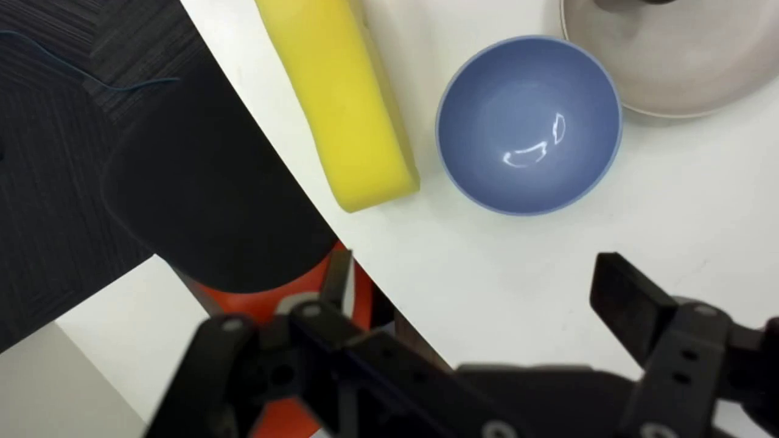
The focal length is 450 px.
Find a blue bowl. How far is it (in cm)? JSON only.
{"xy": [527, 122], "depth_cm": 43.5}
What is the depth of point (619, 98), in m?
0.358
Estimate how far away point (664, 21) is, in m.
0.422
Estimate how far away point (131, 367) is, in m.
1.007
